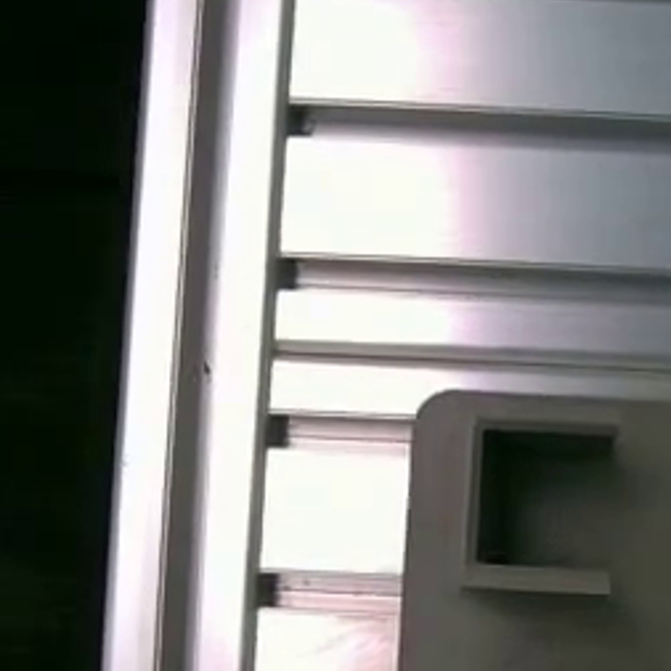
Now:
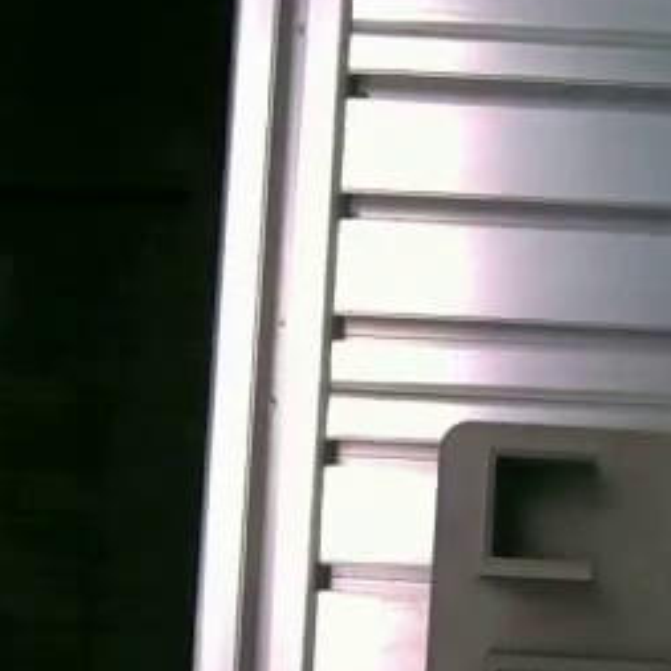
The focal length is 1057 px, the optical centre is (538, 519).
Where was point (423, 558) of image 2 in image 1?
[392, 565]
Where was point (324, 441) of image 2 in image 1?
[268, 417]
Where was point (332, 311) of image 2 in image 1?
[278, 253]
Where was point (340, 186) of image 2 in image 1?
[288, 96]
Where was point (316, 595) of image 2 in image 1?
[257, 613]
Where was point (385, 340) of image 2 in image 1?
[345, 290]
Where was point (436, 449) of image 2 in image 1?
[408, 426]
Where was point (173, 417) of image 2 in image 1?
hidden
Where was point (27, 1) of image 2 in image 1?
out of view
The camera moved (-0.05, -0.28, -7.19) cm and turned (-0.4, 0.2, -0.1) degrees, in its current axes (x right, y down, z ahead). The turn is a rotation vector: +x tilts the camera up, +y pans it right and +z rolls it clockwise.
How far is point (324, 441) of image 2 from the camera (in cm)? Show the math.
Match in image 1: (268, 417)
Lens distortion: small
Corrected for the turn = (268, 417) rotated by (0.4, -0.2, 0.1) degrees = (264, 409)
Parallax in x = 264 - 324 = -60 px
Pixels from centre = 264 - 538 = -274 px
Depth = (focal length * move right - pixels from centre * move ahead) / parallax = (1057 * (-0.05) - (-274) * (-7.19)) / (-60) = (-52.85 - 1970.06) / (-60) = -2022.91 / (-60) = 33.7 cm
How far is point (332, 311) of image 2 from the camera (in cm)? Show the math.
Match in image 1: (278, 253)
Lens distortion: small
Corrected for the turn = (278, 253) rotated by (0.4, -0.2, 0.1) degrees = (274, 244)
Parallax in y = 244 - 311 = -67 px
Pixels from centre = 244 - 519 = -275 px
Depth = (focal length * move down - pixels from centre * move ahead) / parallax = (1057 * (-0.28) - (-275) * (-7.19)) / (-67) = (-295.96 - 1977.25) / (-67) = -2273.21 / (-67) = 33.9 cm
